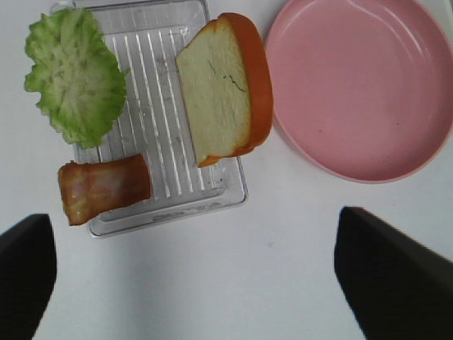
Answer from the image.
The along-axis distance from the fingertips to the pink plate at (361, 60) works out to 33 cm.
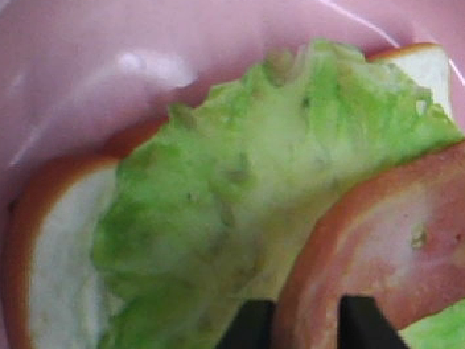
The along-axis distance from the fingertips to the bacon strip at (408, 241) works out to 4 cm.
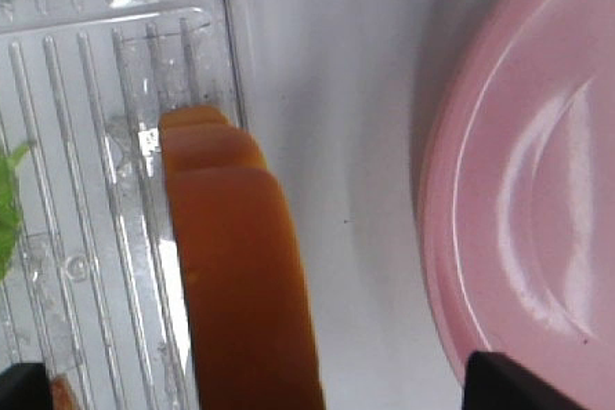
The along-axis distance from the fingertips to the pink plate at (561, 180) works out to 11 cm.
